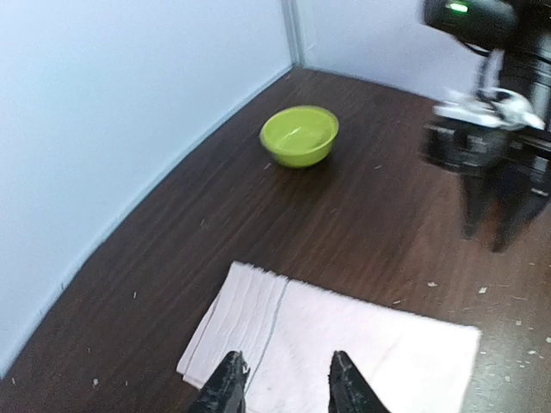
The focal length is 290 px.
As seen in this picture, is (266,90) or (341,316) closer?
(341,316)

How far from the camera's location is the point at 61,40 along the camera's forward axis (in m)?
0.27

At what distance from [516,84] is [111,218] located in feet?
1.88

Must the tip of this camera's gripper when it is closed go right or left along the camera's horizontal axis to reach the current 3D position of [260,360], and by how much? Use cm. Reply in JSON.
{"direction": "left", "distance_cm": 2.5}

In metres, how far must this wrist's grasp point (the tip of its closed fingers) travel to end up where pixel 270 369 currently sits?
0.22

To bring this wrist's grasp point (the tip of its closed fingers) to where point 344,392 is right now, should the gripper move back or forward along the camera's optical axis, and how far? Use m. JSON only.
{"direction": "back", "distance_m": 0.025}

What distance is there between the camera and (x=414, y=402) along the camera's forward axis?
23.2cm

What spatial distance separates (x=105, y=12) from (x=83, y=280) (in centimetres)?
42.1

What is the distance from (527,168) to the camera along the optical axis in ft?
0.47

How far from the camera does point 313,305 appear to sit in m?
0.32

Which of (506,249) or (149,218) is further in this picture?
(149,218)

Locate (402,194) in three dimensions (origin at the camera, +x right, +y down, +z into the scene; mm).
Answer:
(170, -30, 388)

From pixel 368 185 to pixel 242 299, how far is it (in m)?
0.24

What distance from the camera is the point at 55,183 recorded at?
35.0cm

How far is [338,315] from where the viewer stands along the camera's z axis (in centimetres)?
30.6

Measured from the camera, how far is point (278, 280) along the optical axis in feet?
1.11

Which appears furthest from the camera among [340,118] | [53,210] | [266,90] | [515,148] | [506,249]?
[266,90]

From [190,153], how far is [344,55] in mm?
441

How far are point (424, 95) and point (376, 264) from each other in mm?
457

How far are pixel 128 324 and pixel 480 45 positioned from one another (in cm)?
47.8

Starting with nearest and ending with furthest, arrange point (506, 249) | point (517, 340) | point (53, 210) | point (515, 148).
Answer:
point (515, 148)
point (517, 340)
point (506, 249)
point (53, 210)

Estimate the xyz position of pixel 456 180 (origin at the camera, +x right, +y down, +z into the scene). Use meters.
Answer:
(0.265, -0.053, 0.385)

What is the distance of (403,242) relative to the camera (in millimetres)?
344

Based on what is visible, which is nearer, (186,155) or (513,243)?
(513,243)

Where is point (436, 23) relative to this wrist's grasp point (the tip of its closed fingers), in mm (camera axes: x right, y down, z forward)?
(106, -187, 59)

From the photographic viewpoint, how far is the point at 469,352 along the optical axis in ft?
0.81

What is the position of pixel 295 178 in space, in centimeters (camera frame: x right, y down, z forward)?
(1.9, -5.6, 43.6)
